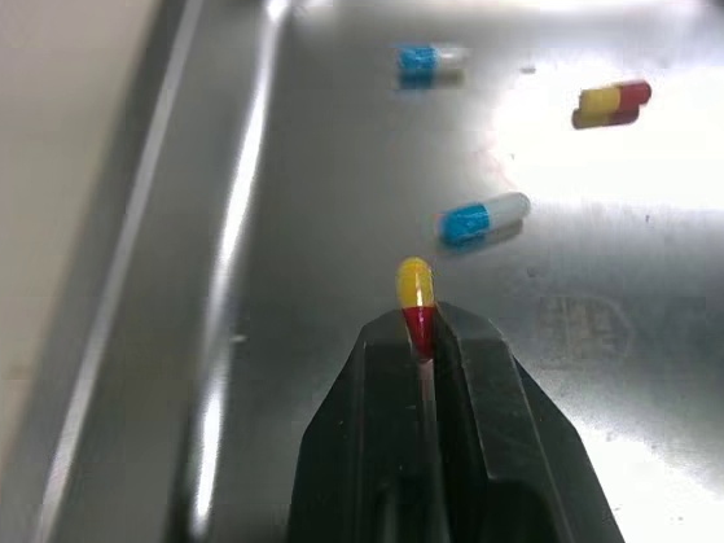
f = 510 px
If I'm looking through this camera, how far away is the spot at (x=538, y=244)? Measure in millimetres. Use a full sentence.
In camera coordinates, the spot at (x=538, y=244) has a depth of 126 mm.

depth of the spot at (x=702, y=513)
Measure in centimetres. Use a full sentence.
The depth of the spot at (x=702, y=513) is 9.5 cm.

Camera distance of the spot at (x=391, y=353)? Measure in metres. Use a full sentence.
The spot at (x=391, y=353) has a depth from the camera of 0.077 m.

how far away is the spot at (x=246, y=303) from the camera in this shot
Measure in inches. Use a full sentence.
Looking through the camera, the spot at (x=246, y=303) is about 4.8 in away.

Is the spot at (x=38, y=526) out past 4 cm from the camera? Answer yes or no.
yes

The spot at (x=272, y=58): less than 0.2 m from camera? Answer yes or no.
yes

